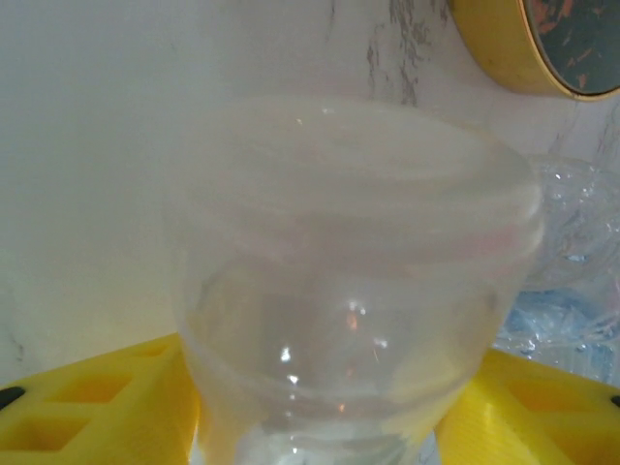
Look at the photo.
The camera sees point (78, 246) at a depth of 3.0 in.
Relative to the camera, point (418, 168) is deeper than point (47, 121) by 2.2 in.
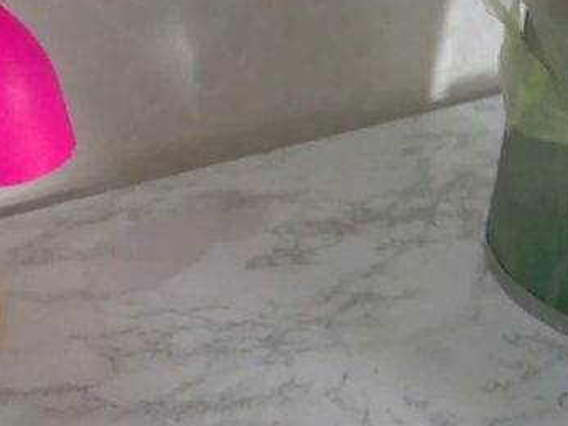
The camera sees point (410, 193) at a depth of 25.6 in.
Relative to the camera, point (73, 183) is deeper than point (557, 69) by 9.5 in.
